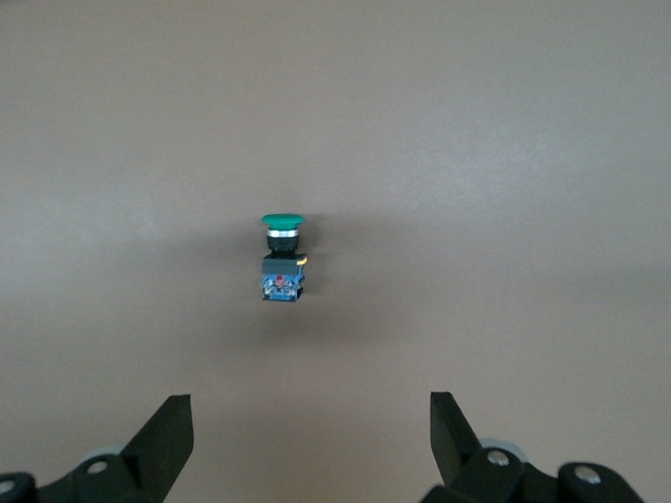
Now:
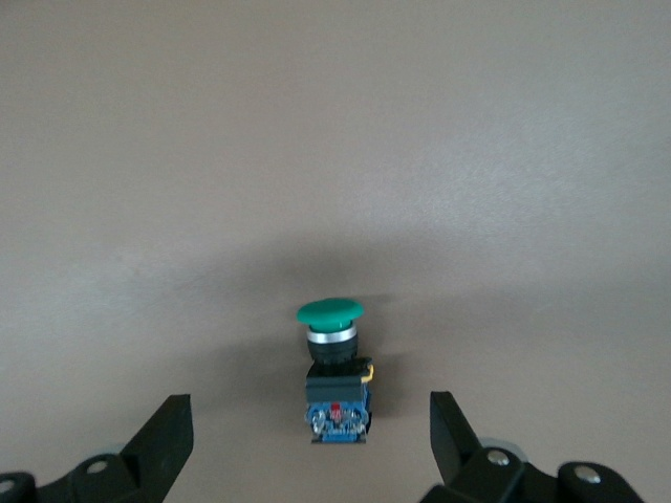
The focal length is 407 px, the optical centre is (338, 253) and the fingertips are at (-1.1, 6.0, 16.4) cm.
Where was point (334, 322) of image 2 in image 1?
[285, 224]
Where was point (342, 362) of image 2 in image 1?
[286, 250]
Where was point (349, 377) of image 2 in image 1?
[289, 260]
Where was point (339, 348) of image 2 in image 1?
[285, 241]
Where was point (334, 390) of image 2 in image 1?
[280, 267]
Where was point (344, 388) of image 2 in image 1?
[286, 267]
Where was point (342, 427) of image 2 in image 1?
[282, 290]
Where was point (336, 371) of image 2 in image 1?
[282, 255]
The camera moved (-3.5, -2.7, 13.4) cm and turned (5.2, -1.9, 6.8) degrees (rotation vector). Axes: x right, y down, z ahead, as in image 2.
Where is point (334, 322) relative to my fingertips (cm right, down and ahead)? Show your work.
Same point in image 1: (285, 224)
Lens distortion: small
With the camera's turn undone = (285, 224) rotated by (-5.2, 1.9, -6.8) degrees = (298, 267)
Disparity in y = 267 - 322 = -55 px
Pixels from centre = 267 - 253 = 14 px
Depth = (focal length * move down - pixels from centre * move ahead) / disparity = (407 * (-2.7) - 14 * 13.4) / (-55) = (-1098.9 - 187.6) / (-55) = -1286.5 / (-55) = 23.4 cm
Right of the camera = (x - centre x) * depth / focal length = (334 - 338) * 23.4 / 407 = -0.2 cm
Down from the camera = (y - centre y) * depth / focal length = (322 - 253) * 23.4 / 407 = 4.0 cm
Offset = (right, down, depth) - fingertips = (-0.2, 4.0, 23.4) - (-1.1, 6.0, 16.4) = (0.9, -2.0, 7.0) cm
If I closed now, would that point be between the fingertips? no
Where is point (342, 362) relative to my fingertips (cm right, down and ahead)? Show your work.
Same point in image 1: (286, 250)
Lens distortion: small
With the camera's turn undone = (286, 250) rotated by (-5.2, 1.9, -6.8) degrees = (302, 292)
Disparity in y = 292 - 362 = -70 px
Pixels from centre = 292 - 253 = 39 px
Depth = (focal length * move down - pixels from centre * move ahead) / disparity = (407 * (-2.7) - 39 * 13.4) / (-70) = (-1098.9 - 522.6) / (-70) = -1621.5 / (-70) = 23.2 cm
Right of the camera = (x - centre x) * depth / focal length = (342 - 338) * 23.2 / 407 = 0.2 cm
Down from the camera = (y - centre y) * depth / focal length = (362 - 253) * 23.2 / 407 = 6.2 cm
Offset = (right, down, depth) - fingertips = (0.2, 6.2, 23.2) - (-1.1, 6.0, 16.4) = (1.3, 0.2, 6.8) cm
If I closed now, would that point be between the fingertips? no
